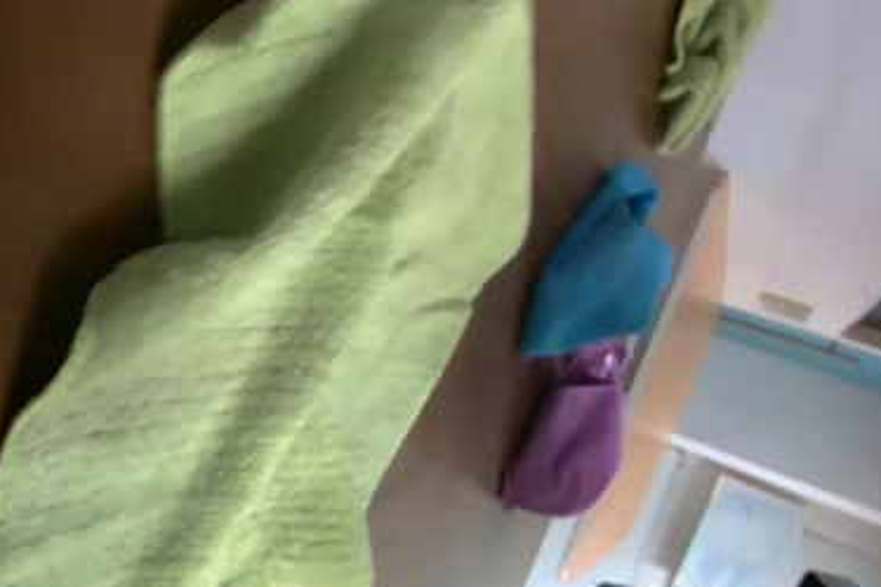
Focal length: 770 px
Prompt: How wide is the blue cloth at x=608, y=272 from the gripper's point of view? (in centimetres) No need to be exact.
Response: 8

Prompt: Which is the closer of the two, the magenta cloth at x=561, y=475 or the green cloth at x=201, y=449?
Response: green cloth

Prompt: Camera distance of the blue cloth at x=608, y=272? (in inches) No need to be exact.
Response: 22

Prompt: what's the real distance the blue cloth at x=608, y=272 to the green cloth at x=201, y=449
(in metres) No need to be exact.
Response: 0.38

